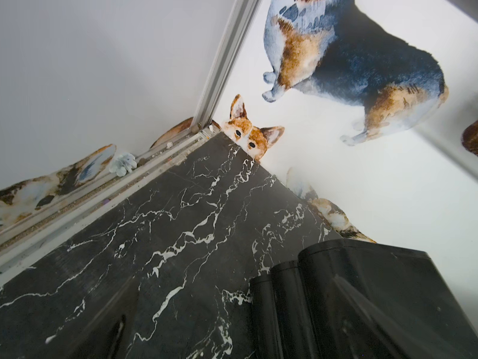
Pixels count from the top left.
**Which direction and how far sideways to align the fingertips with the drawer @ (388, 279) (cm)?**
right: 14.6cm

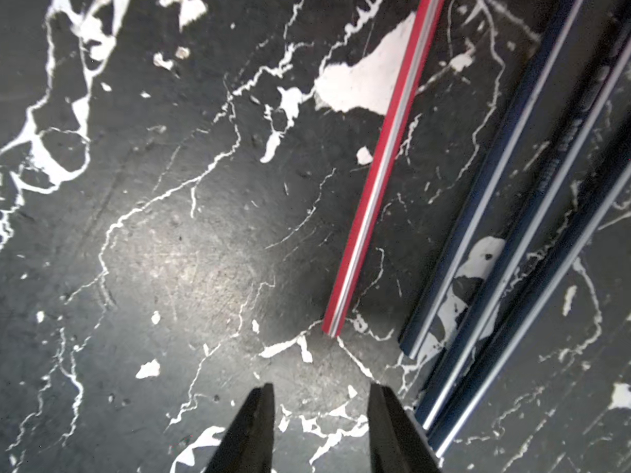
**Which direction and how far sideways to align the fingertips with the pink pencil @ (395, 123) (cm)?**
right: 2.3cm

